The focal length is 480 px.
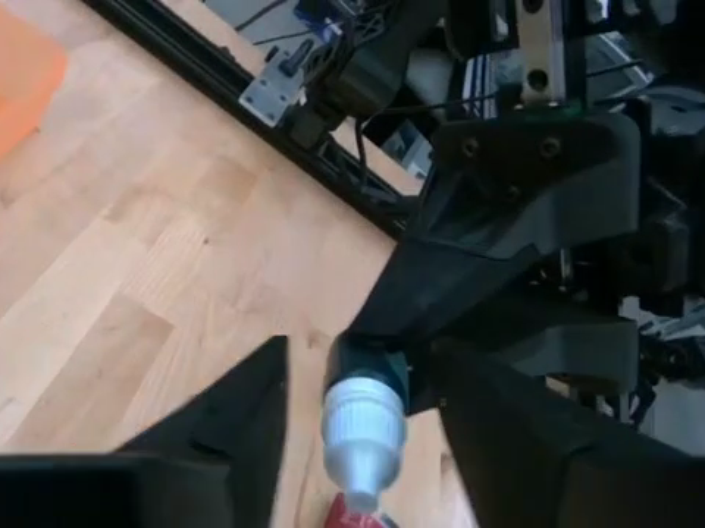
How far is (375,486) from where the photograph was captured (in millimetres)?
85

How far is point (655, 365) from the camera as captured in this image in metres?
0.716

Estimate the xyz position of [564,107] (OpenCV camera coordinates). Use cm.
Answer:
(5.8, -4.3, 13.6)

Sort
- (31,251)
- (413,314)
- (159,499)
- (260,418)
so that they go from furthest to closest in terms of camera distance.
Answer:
(31,251), (413,314), (260,418), (159,499)

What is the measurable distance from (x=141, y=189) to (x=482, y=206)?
1.112 ft

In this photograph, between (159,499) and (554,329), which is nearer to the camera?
(159,499)

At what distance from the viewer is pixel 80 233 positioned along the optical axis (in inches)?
13.20

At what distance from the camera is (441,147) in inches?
5.93

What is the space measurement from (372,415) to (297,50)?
65.6 centimetres

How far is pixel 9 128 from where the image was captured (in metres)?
0.309

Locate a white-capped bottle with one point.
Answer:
(363, 427)

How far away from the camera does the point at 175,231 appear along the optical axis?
396mm

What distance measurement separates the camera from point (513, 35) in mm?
149

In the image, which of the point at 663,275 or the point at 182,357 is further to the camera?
the point at 182,357

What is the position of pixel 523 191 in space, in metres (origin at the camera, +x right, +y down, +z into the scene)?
(0.047, -0.020, 0.136)

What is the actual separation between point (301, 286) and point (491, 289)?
1.148 feet

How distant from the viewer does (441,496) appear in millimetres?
432

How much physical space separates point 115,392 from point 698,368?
731 mm
